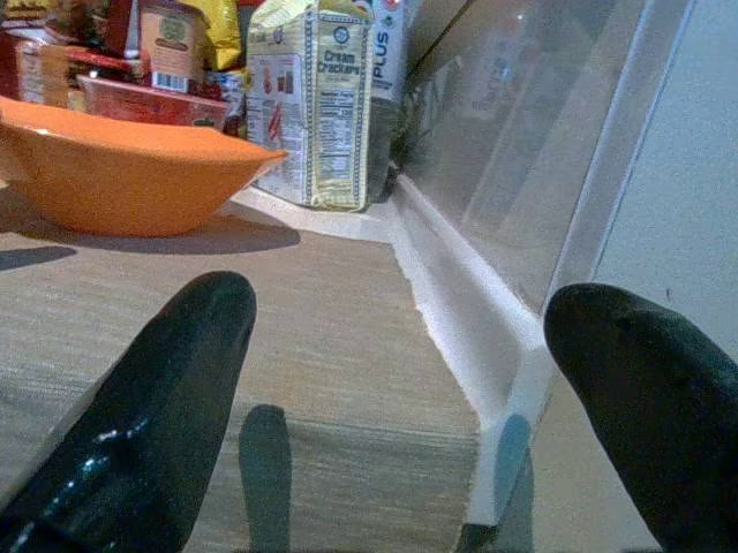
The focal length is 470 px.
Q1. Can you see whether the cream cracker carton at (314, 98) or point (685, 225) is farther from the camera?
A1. the cream cracker carton at (314, 98)

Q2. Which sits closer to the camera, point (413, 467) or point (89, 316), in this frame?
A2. point (413, 467)

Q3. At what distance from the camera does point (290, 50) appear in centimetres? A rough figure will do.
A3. 41 centimeters

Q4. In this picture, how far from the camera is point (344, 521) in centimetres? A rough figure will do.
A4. 14 centimeters

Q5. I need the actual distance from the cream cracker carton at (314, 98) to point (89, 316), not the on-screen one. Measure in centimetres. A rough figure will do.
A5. 31 centimeters

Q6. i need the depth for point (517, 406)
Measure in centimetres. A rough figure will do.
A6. 14 centimeters

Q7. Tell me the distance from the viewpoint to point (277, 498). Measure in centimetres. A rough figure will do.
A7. 14 centimeters

